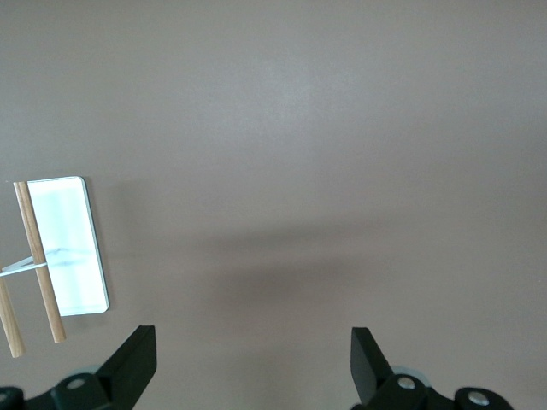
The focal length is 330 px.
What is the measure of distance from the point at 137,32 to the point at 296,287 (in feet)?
1.581

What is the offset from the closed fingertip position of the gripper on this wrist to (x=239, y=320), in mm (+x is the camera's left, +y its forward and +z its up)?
(54, 417, -135)

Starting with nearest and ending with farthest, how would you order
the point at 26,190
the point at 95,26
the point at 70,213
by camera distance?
the point at 26,190
the point at 95,26
the point at 70,213

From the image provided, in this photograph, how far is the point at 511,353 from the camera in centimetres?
57.8

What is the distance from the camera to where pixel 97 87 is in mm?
522

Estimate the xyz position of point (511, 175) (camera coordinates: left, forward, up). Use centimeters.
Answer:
(-37.9, 52.8, 5.3)

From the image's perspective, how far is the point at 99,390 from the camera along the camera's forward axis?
0.100 m

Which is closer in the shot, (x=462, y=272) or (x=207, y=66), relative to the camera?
(x=207, y=66)

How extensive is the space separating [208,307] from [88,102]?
1.283 ft

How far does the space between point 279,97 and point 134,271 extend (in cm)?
38.0

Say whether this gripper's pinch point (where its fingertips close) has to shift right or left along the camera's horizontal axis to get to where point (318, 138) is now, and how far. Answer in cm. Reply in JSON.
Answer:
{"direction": "right", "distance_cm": 7.7}

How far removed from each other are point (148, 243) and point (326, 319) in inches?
13.08

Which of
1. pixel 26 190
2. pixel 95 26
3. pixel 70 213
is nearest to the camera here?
pixel 26 190

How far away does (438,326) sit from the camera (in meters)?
0.573

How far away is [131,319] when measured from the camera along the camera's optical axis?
1.921ft

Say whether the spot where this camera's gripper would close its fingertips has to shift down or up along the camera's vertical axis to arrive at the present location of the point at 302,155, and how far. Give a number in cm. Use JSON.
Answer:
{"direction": "up", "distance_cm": 14.8}

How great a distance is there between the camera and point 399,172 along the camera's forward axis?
53.2 cm

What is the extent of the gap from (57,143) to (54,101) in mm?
67

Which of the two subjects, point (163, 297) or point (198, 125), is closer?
point (198, 125)

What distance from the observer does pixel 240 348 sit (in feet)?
1.933

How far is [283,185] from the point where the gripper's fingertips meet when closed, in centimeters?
38.9

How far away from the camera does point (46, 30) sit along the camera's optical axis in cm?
51.0

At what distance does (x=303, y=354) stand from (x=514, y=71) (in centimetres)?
57.3

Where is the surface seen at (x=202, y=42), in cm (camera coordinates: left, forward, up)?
(11.3, 50.7, 25.7)

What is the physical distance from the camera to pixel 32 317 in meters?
0.591

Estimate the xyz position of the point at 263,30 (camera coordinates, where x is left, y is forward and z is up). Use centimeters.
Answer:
(1.9, 50.2, 27.2)

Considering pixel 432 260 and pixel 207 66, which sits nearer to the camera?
pixel 207 66
